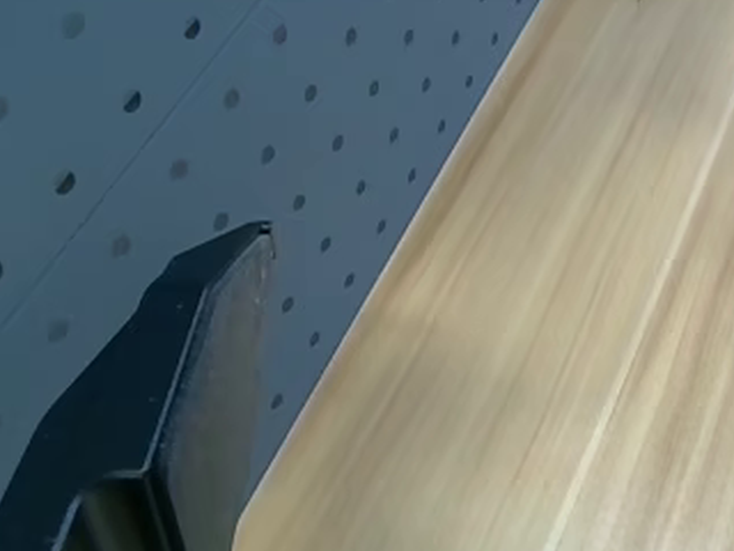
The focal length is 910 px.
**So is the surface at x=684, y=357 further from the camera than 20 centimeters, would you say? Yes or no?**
Yes

